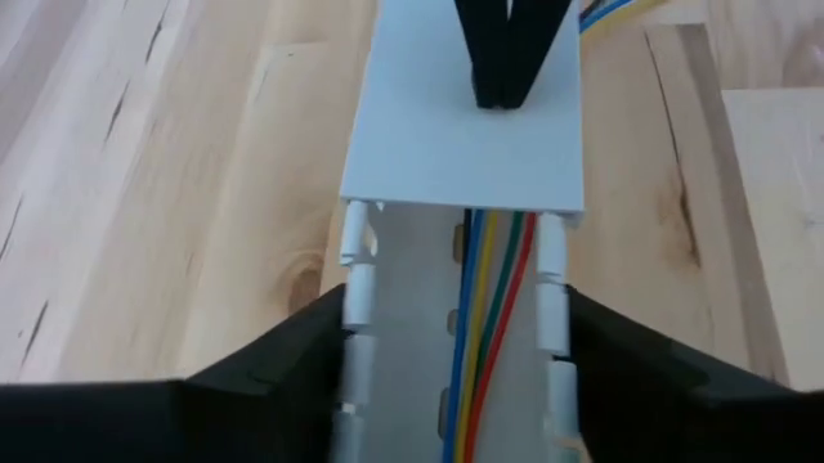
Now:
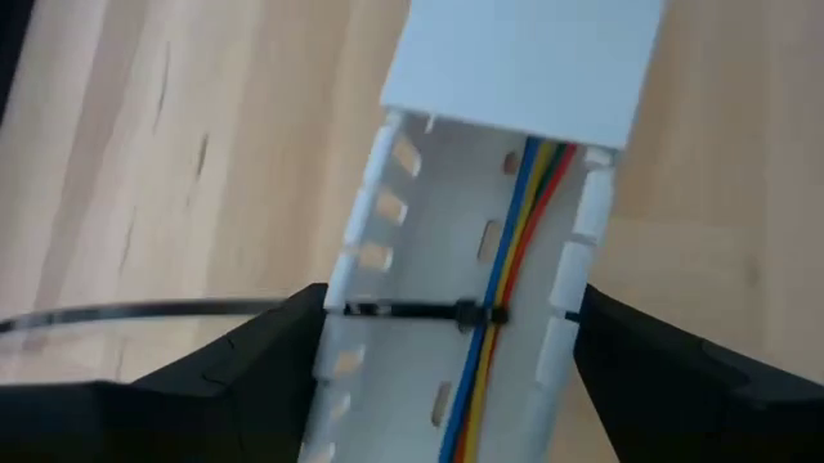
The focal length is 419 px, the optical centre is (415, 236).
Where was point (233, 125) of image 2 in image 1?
[85, 277]
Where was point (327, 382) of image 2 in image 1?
moved
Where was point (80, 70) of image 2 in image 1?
out of view
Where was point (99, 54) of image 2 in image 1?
out of view
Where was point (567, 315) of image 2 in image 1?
on the gripper
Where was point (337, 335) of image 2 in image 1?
moved
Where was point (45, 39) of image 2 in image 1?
out of view
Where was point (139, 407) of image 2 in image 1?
on the gripper
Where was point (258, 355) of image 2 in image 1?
on the gripper
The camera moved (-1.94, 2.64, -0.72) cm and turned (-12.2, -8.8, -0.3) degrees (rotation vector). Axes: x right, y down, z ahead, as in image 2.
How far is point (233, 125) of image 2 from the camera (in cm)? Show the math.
Match in image 1: (85, 277)
Lens distortion: small
Corrected for the turn = (85, 277) rotated by (12.2, 8.8, 0.3) degrees = (178, 186)
Parallax in y = 186 - 125 = 61 px
Pixels from centre = 186 - 236 = -50 px
Depth = (focal length × move down - pixels from centre × move ahead) / parallax = (419 × 2.64 - (-50) × (-0.72)) / 61 = (1106.16 - 36) / 61 = 1070.16 / 61 = 17.5 cm
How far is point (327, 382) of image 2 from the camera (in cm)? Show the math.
Match in image 1: it moved, so can't triangulate
Estimated depth ≈ 9.1 cm
